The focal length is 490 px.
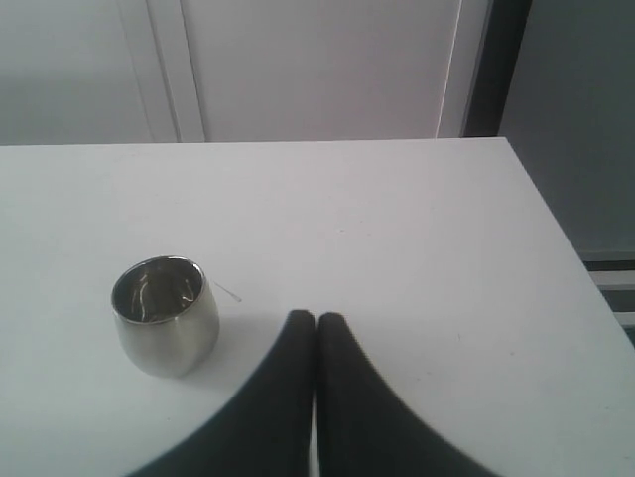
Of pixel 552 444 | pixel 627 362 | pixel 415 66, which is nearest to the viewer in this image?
pixel 552 444

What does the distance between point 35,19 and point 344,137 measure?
2.291 ft

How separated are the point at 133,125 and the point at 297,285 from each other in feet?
2.834

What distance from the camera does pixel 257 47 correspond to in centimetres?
104.0

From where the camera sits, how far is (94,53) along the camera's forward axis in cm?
107.3

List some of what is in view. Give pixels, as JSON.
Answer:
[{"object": "steel cup", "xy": [164, 313]}]

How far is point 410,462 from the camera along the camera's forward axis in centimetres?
6.1

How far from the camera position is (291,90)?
109.1 cm

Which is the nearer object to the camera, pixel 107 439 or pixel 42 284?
pixel 107 439

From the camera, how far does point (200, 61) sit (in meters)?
1.082

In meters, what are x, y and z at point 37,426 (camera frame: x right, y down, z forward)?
(-0.209, 0.156, 0.371)

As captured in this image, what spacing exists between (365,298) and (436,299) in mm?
67

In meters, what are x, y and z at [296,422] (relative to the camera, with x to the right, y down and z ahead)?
(-0.003, 0.030, 0.072)

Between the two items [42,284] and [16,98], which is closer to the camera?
[42,284]

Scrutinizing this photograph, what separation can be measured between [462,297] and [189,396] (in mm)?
261

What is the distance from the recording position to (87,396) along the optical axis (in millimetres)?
391

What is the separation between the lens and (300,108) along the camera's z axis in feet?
3.658

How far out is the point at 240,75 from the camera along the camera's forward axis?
1.086 meters
